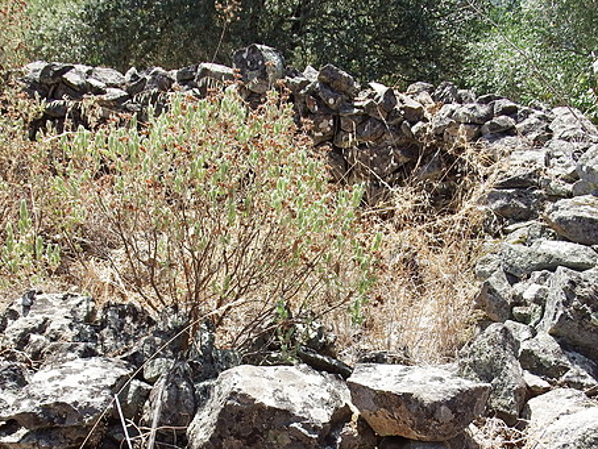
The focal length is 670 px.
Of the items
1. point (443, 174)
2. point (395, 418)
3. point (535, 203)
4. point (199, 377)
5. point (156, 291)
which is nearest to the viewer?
point (395, 418)

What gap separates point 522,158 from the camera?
17.4ft

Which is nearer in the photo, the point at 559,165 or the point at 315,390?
the point at 315,390

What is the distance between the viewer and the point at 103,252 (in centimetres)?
348

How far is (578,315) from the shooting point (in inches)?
118

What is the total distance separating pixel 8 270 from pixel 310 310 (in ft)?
5.42

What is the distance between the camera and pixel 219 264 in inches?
123

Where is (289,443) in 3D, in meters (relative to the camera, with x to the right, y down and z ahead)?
(-0.04, 0.76, 2.30)

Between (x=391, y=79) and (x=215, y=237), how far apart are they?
9.93m

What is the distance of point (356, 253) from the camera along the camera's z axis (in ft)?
10.5

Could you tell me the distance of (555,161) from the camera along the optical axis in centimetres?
514

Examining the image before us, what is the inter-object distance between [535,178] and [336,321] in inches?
87.5

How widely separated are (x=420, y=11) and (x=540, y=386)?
10.6 m

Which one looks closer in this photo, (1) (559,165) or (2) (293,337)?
(2) (293,337)

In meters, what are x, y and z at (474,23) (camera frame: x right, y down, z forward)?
(3.23, -3.71, 12.94)

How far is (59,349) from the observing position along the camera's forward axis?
9.04 ft

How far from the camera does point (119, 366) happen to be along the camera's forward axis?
267 centimetres

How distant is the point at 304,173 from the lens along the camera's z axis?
3417 millimetres

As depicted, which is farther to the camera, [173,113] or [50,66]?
[50,66]

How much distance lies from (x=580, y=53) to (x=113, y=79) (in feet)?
21.9

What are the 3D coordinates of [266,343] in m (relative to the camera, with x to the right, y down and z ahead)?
(-0.16, 0.58, 3.25)

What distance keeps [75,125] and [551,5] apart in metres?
7.64

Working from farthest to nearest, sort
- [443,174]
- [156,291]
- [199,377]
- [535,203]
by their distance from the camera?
[443,174] → [535,203] → [156,291] → [199,377]
